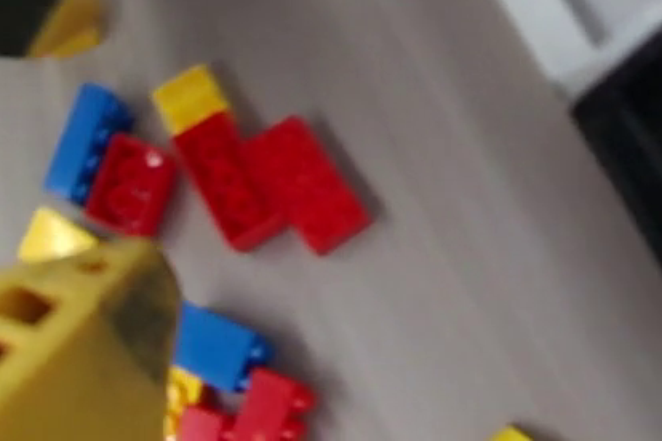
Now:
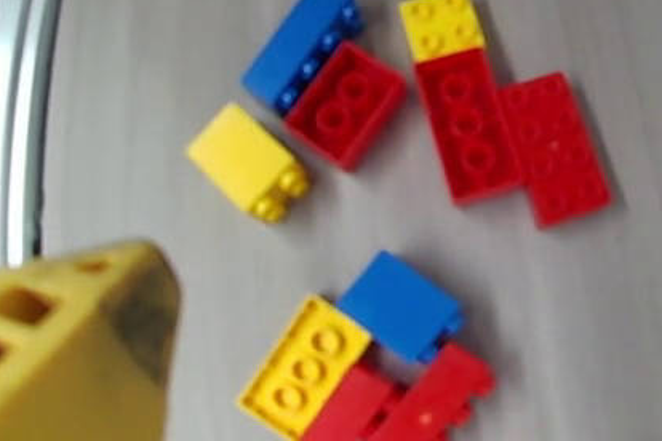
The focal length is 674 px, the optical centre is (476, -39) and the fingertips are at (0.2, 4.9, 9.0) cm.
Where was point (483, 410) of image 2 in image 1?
[320, 425]
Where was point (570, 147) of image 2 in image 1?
[316, 177]
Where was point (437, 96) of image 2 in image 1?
[197, 161]
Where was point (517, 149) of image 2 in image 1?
[272, 189]
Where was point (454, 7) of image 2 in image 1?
[197, 81]
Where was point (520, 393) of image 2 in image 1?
[348, 405]
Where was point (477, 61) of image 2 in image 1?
[222, 123]
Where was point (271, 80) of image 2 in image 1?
[65, 180]
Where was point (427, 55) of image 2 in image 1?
[182, 127]
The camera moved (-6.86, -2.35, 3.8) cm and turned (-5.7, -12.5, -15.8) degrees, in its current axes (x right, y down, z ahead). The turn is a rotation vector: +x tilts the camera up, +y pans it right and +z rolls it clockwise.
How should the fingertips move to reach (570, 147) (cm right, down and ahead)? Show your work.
Match in image 1: (316, 177)
Lens distortion: too large to triangulate
Estimated depth ≈ 27.7 cm
Right of the camera ≈ 4.0 cm
Down from the camera ≈ 7.9 cm
From the fingertips = (right, down, depth) − fingertips = (4.0, 7.9, 27.7) − (0.2, 4.9, 9.0) = (3.8, 3.0, 18.7) cm
Would closing now pinch that exact spot? no
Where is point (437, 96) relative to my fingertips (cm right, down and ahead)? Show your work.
Match in image 1: (197, 161)
Lens distortion: too large to triangulate
Estimated depth ≈ 29.0 cm
Right of the camera = (x − centre x) × depth / focal length = (437 − 476) × 29.0 / 674 = -1.7 cm
Down from the camera = (y − centre y) × depth / focal length = (96 − (-39)) × 29.0 / 674 = 5.8 cm
From the fingertips = (right, down, depth) − fingertips = (-1.7, 5.8, 29.0) − (0.2, 4.9, 9.0) = (-1.9, 0.9, 20.0) cm
Would closing now pinch that exact spot? no
